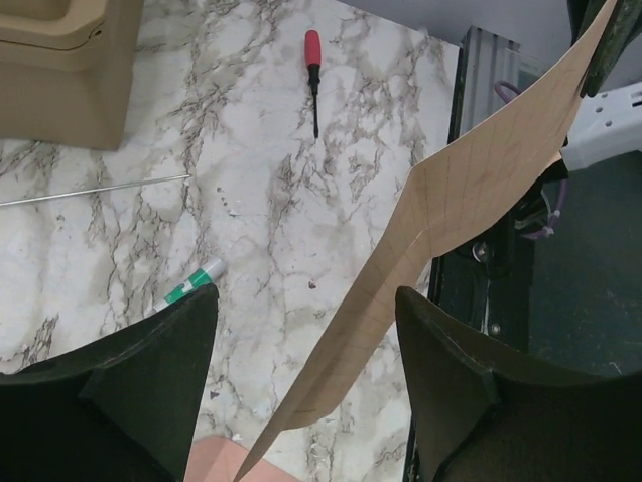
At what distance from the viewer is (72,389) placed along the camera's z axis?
64 mm

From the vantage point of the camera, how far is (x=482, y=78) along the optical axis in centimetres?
62.6

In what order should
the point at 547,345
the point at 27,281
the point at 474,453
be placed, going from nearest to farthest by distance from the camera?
the point at 474,453, the point at 27,281, the point at 547,345

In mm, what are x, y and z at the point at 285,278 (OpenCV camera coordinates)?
(-40, 43, 447)

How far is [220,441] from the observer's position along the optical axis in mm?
375

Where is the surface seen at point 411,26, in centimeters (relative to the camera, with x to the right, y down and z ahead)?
(15.1, -35.7, 65.7)

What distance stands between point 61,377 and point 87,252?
0.399 meters

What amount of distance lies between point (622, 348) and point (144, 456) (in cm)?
61.4

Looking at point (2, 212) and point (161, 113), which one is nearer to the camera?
point (2, 212)

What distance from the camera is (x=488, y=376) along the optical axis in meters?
0.068

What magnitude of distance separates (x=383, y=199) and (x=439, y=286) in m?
0.131

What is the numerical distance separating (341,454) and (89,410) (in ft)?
1.254

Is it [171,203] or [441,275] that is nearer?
[171,203]

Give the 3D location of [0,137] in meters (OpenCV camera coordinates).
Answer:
(-0.349, -0.112, 0.429)

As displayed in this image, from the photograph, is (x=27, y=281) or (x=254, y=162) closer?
(x=27, y=281)

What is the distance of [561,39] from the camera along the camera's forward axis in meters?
0.636

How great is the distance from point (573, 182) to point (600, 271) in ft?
0.458

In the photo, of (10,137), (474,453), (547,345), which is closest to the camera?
(474,453)

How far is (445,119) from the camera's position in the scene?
22.87 inches

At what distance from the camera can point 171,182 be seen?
45.6 centimetres

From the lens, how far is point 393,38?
2.016 ft

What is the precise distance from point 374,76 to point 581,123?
0.956ft

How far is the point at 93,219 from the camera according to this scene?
0.422 metres
